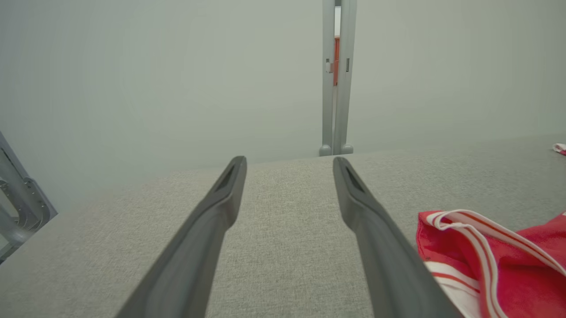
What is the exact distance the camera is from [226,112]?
63.3 centimetres

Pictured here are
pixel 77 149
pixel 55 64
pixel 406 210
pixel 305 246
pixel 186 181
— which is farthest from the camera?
pixel 77 149

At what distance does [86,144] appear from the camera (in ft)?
2.11

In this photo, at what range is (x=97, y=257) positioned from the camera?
0.23 m

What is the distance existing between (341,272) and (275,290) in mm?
59

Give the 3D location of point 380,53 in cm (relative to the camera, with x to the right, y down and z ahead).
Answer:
(26.0, -26.5, 57.4)

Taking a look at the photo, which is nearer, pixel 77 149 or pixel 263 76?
pixel 263 76

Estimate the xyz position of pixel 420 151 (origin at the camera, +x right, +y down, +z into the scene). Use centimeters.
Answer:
(24.5, -0.1, 38.0)

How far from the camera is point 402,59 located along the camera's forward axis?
584 mm

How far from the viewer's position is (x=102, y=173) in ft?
2.28

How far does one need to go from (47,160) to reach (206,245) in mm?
939

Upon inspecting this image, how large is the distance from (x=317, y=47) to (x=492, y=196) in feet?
1.59

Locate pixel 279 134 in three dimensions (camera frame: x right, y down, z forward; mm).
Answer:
(-11, -56, 676)

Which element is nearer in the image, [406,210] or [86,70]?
[406,210]

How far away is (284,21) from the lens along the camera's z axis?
21.03 inches

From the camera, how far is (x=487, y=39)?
569 millimetres

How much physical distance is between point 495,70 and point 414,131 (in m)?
0.28

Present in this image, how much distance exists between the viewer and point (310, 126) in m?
0.67

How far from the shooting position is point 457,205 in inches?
9.69

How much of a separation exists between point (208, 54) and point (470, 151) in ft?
2.00

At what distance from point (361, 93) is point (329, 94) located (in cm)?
9.3

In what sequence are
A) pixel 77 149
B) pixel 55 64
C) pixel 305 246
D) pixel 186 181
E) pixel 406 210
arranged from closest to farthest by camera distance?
1. pixel 305 246
2. pixel 406 210
3. pixel 186 181
4. pixel 55 64
5. pixel 77 149
